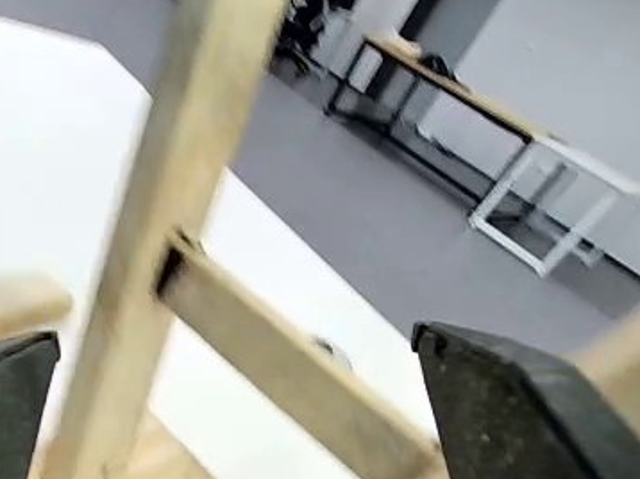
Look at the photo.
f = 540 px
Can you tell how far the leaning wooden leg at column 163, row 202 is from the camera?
~6.2 inches
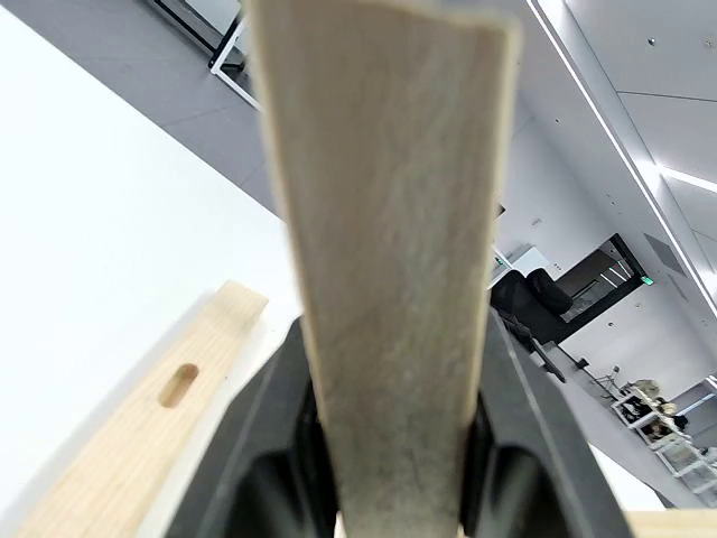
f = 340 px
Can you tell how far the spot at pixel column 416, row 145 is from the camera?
~1.7 inches
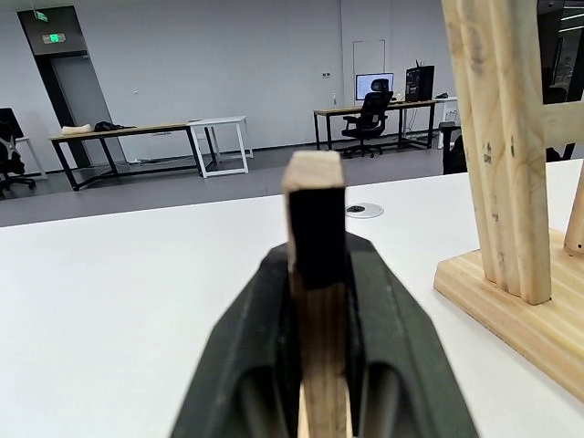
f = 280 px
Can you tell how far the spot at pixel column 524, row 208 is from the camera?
~6.0 inches
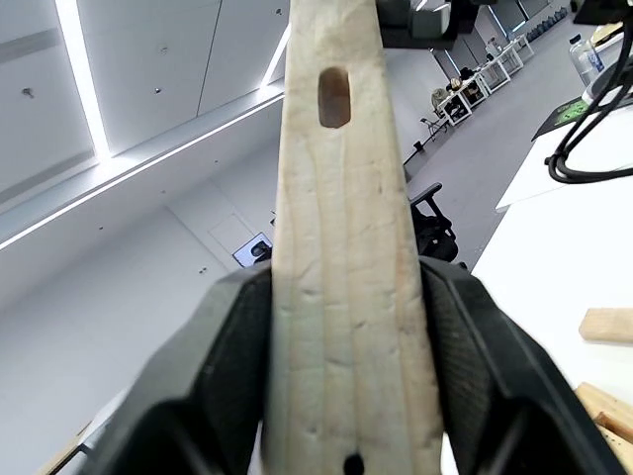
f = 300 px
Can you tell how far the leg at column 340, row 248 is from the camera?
~3.1 inches
